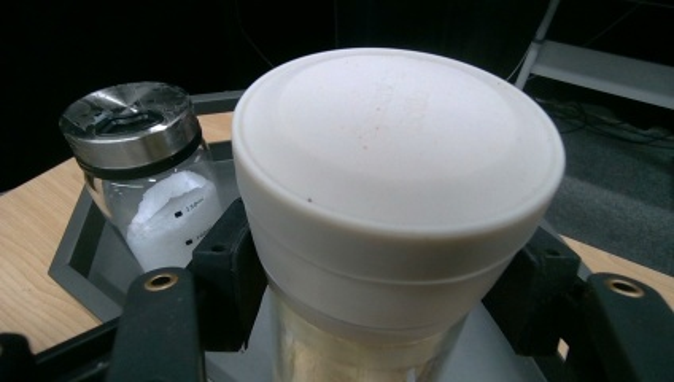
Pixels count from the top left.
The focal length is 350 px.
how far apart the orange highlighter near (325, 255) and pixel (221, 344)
There isn't an orange highlighter in this view.

